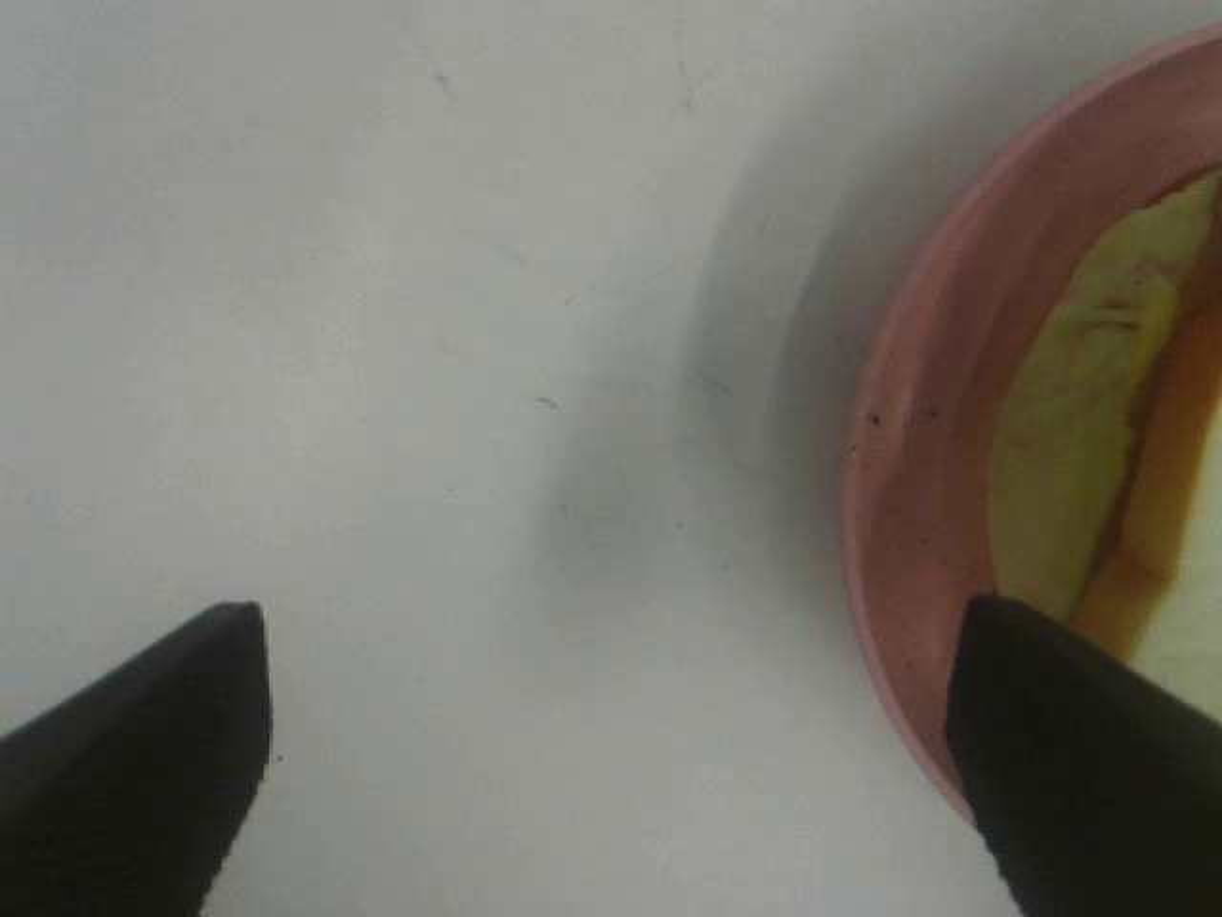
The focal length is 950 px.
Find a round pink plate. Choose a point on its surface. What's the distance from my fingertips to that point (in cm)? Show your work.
Where the fingertips would meet: at (611, 668), depth ≈ 12.0 cm
Round pink plate: at (1138, 132), depth ≈ 22.0 cm
Forward = object depth - fingertip depth = 22.0 - 12.0 = 10.0 cm
Right of the fingertips ≈ 12.1 cm
Down from the fingertips ≈ -9.7 cm
Straight-line distance = sqrt(forward^2 + right^2 + down^2) = sqrt(10.0^2 + 12.1^2 + (-9.7)^2) = 18.5 cm
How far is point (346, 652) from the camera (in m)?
0.24
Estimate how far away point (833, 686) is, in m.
0.24
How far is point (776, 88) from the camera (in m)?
0.23
